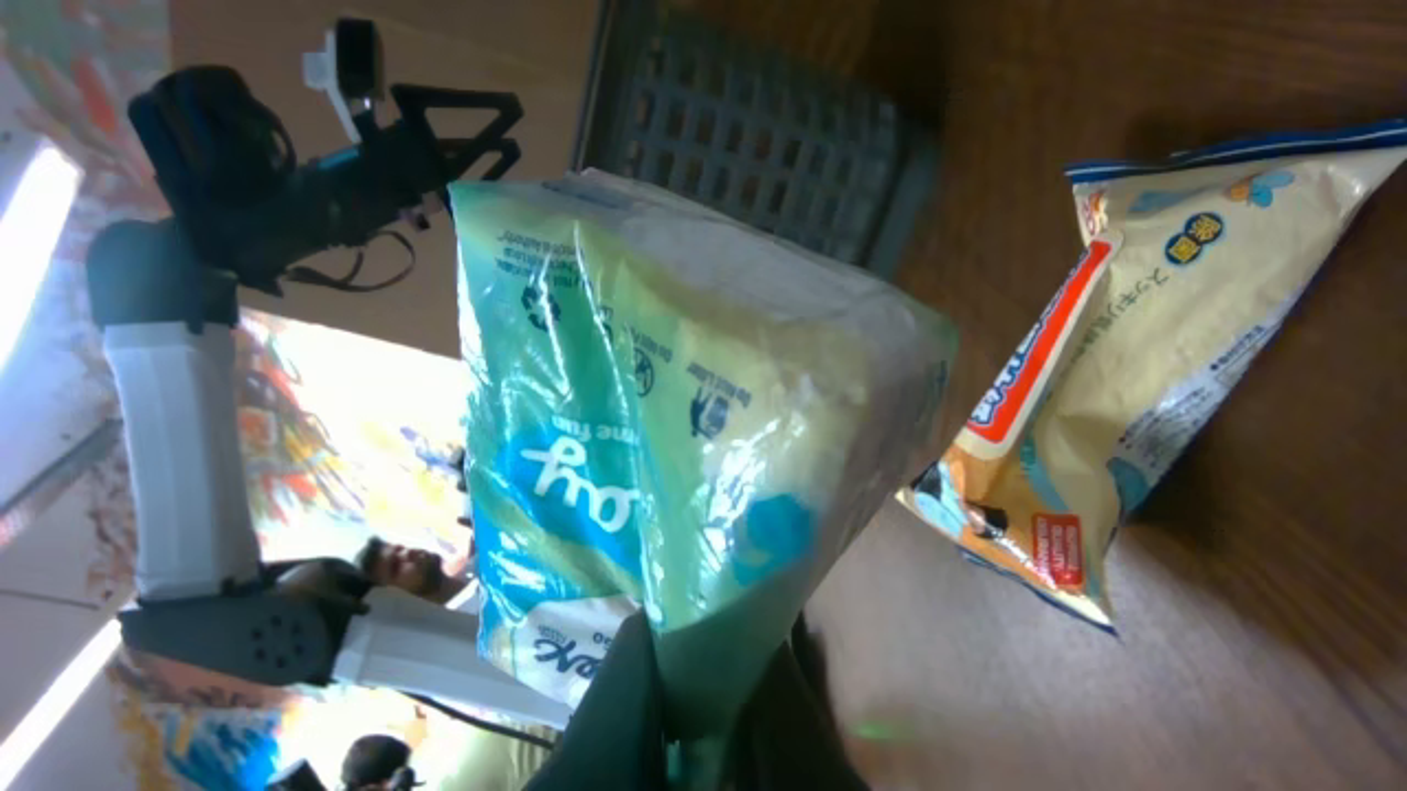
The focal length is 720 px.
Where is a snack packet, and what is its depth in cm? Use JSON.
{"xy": [1214, 227], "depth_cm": 24.4}
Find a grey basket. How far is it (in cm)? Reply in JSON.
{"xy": [715, 121], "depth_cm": 51.9}
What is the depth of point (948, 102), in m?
0.57
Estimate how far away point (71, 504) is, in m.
2.49
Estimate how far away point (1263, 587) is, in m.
0.25
